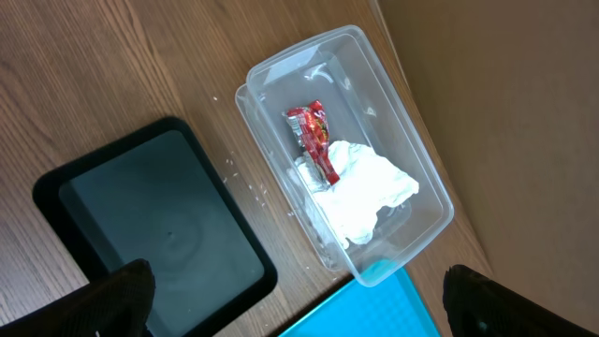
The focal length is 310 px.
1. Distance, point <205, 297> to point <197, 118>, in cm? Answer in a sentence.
The direct distance between point <205, 297> and point <197, 118> works out to 25.1 cm.
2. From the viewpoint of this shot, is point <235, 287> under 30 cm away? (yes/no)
No.
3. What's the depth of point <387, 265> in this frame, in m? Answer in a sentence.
In camera coordinates, point <387, 265> has a depth of 0.430 m.
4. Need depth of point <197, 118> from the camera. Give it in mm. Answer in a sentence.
Looking through the camera, point <197, 118> is about 437 mm away.
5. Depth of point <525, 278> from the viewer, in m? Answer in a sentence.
The depth of point <525, 278> is 0.535 m.
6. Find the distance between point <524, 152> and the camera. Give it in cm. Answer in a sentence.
Measured from the camera, point <524, 152> is 44.0 cm away.
